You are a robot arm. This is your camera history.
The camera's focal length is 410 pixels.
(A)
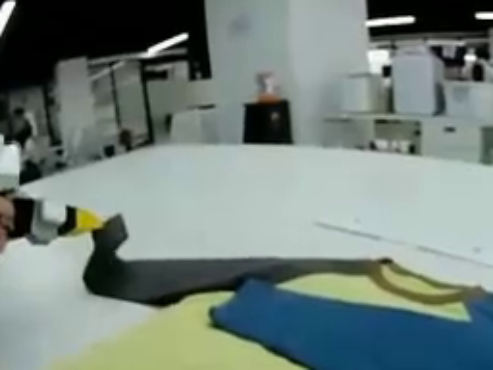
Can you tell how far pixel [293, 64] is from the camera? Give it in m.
2.97 m

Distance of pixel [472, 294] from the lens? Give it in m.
0.36 m

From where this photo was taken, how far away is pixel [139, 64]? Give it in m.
6.12 m

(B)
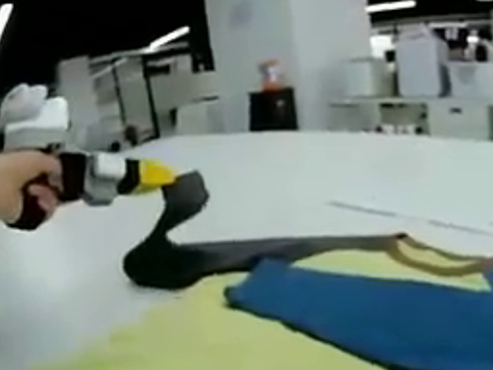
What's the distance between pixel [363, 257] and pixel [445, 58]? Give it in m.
2.47 m

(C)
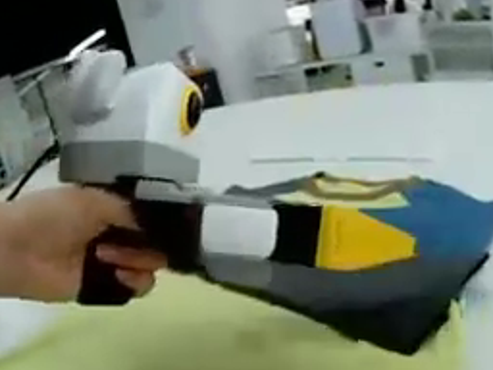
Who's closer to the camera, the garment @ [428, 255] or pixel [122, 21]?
The garment @ [428, 255]

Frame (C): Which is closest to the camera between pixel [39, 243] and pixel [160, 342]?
Pixel [39, 243]

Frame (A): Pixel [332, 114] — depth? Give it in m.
3.02 m

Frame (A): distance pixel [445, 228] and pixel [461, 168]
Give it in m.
0.44 m

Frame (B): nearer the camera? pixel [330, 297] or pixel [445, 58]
Pixel [330, 297]

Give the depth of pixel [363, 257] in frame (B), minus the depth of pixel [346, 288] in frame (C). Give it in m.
0.16 m

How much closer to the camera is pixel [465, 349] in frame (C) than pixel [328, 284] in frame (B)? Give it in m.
0.19 m

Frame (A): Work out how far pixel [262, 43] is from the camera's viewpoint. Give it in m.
3.13 m

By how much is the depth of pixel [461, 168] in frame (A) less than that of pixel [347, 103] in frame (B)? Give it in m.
1.95 m

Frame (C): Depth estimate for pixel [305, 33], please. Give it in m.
2.77 m

